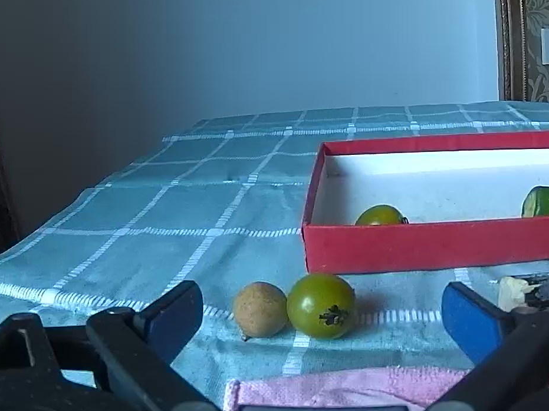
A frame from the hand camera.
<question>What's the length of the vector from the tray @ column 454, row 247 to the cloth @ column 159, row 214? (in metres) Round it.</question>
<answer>approx. 0.26 m</answer>
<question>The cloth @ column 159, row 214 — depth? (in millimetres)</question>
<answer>approx. 384 mm</answer>
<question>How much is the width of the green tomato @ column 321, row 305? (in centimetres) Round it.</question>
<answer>approx. 3 cm</answer>
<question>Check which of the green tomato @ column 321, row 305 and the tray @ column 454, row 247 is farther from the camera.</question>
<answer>the tray</answer>
